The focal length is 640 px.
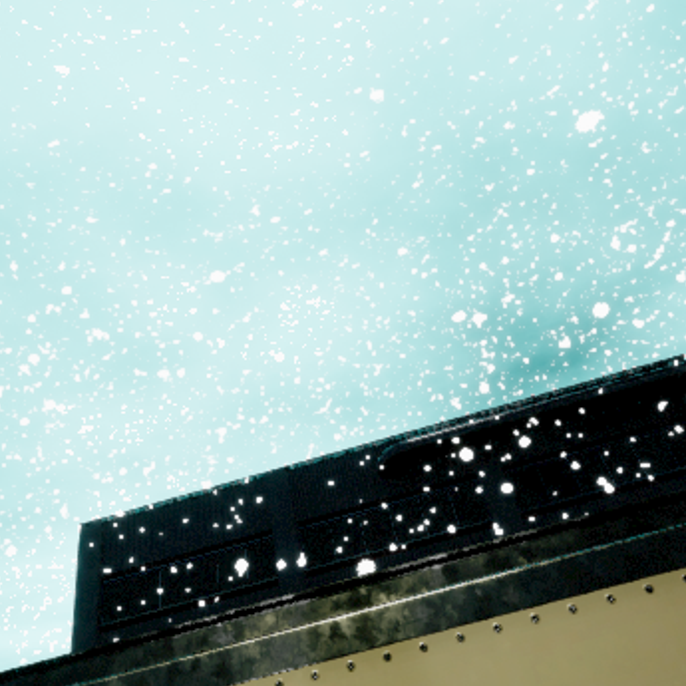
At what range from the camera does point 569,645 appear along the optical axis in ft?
6.62

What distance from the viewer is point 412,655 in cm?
209

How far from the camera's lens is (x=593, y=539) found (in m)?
2.20

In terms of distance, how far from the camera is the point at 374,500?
2464cm

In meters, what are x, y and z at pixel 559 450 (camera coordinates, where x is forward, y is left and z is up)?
(24.25, -8.00, -4.04)

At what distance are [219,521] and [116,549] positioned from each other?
436cm

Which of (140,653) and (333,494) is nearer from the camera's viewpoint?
(140,653)

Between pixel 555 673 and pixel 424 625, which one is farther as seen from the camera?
pixel 424 625

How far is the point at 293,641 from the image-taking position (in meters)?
2.17

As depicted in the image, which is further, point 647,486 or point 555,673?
point 647,486

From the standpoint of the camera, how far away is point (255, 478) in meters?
26.1

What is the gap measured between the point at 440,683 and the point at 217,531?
24.6 meters

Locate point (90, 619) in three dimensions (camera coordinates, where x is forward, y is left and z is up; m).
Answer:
(24.13, 9.47, -10.35)

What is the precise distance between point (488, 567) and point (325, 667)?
63 centimetres

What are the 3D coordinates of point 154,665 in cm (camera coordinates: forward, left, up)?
(222, 65, -110)

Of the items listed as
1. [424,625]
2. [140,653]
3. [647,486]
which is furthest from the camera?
[647,486]

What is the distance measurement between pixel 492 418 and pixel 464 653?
22680 millimetres

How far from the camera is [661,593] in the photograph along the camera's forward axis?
204 cm

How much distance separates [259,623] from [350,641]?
13.6 inches

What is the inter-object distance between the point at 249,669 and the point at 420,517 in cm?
2276

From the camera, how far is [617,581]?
2.07 metres

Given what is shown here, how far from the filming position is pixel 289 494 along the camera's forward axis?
2525 centimetres

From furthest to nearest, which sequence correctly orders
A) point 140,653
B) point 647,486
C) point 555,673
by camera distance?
1. point 647,486
2. point 140,653
3. point 555,673
